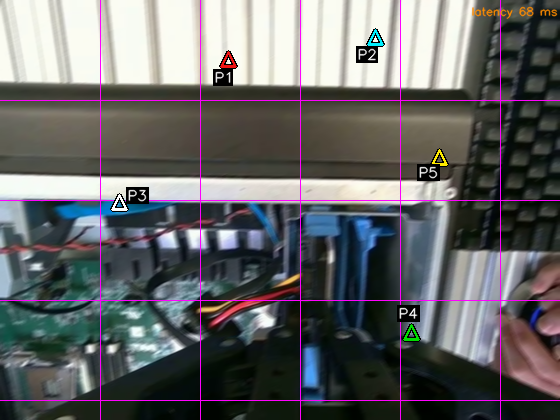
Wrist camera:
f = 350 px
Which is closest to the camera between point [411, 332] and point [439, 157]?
point [439, 157]
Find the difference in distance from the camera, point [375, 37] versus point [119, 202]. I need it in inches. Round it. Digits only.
5
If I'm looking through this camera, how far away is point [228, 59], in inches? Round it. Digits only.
12
